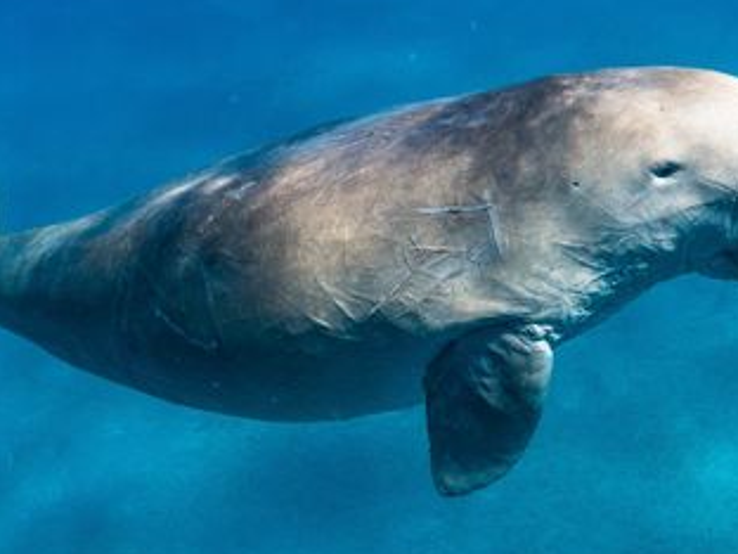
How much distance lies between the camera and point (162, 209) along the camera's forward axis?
6.06 metres

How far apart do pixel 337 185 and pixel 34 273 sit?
2.70 m

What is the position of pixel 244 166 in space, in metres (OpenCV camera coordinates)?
(-0.75, -0.67, 6.00)

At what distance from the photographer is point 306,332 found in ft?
17.0

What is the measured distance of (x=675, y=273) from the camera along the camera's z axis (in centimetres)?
529

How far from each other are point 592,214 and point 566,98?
0.61 m

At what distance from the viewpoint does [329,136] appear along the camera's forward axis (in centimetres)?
582

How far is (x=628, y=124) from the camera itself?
184 inches

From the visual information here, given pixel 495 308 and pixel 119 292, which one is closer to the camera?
pixel 495 308

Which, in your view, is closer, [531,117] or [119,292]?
[531,117]

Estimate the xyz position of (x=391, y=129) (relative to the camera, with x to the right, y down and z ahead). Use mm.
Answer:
(126, -820, 5459)

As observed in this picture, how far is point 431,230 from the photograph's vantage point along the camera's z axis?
486cm

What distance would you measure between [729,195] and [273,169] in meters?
2.49

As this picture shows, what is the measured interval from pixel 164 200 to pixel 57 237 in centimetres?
111

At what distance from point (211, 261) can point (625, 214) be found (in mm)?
2238

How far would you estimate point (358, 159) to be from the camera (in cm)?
527

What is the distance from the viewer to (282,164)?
5.63 m

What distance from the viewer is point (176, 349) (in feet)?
19.0

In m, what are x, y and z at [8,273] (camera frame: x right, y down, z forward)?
(-2.56, -0.02, 7.01)

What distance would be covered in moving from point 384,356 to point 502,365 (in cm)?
65
